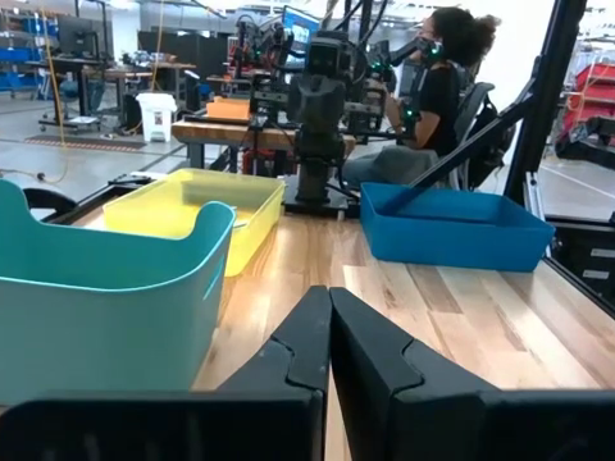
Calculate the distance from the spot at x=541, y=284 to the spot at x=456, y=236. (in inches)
about 5.1 inches
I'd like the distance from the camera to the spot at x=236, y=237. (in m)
about 0.493 metres
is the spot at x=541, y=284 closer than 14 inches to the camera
no
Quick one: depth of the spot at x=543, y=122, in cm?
about 70.0 centimetres
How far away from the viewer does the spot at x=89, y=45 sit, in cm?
about 455.8 centimetres
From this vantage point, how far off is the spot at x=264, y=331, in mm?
about 405 millimetres
